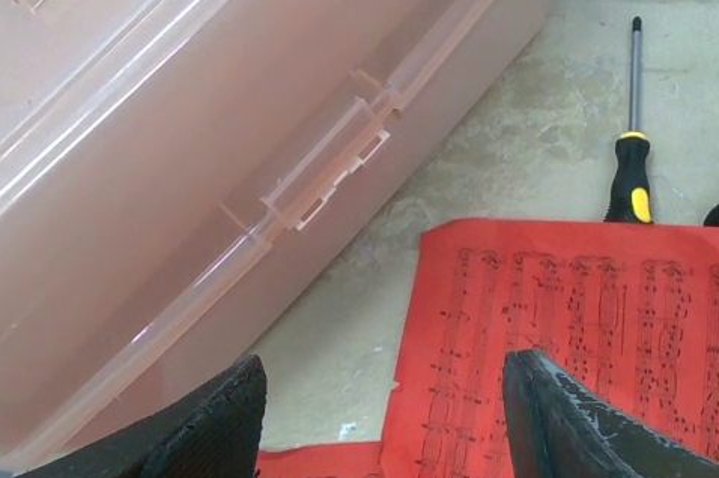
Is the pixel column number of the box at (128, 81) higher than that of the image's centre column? No.
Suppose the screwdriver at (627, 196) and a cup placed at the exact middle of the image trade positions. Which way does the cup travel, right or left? Right.
